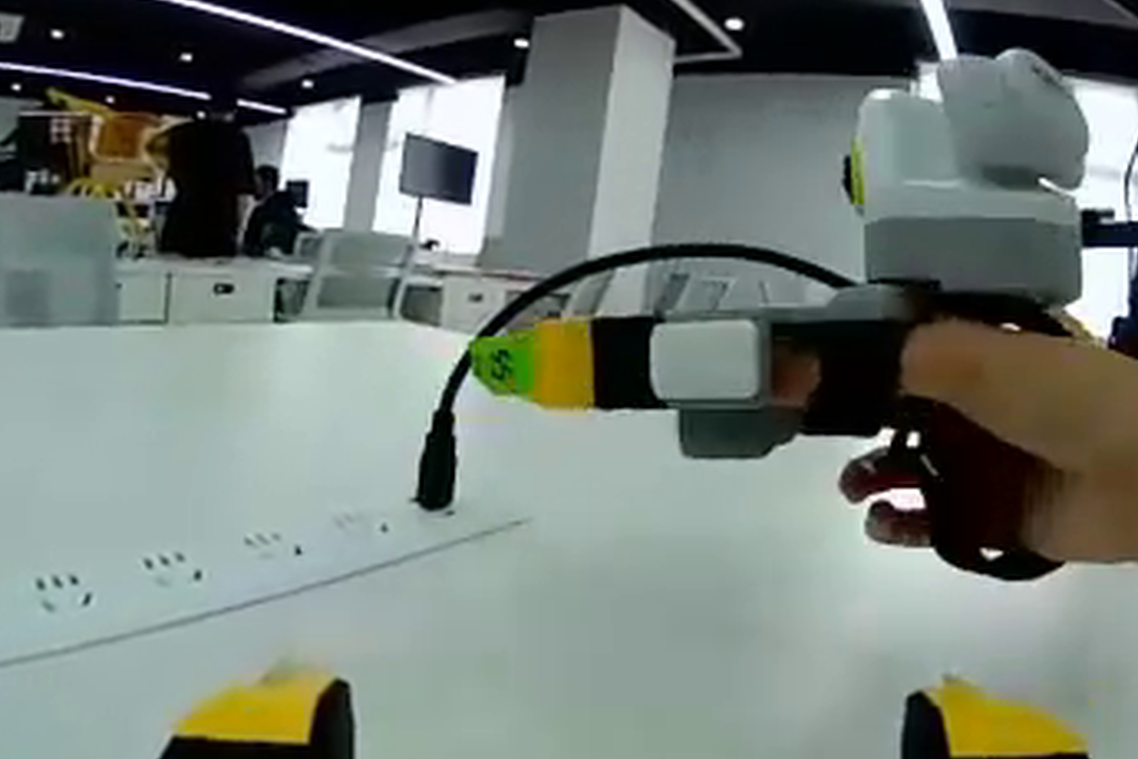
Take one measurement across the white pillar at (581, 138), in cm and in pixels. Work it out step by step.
Real size ≈ 96.5 cm
Endpoints: (513, 133), (661, 146)
Size in pixels = √((661 − 513)² + (146 − 133)²) = 149 px
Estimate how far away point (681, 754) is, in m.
0.157
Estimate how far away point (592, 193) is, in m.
4.072
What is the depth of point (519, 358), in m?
0.207
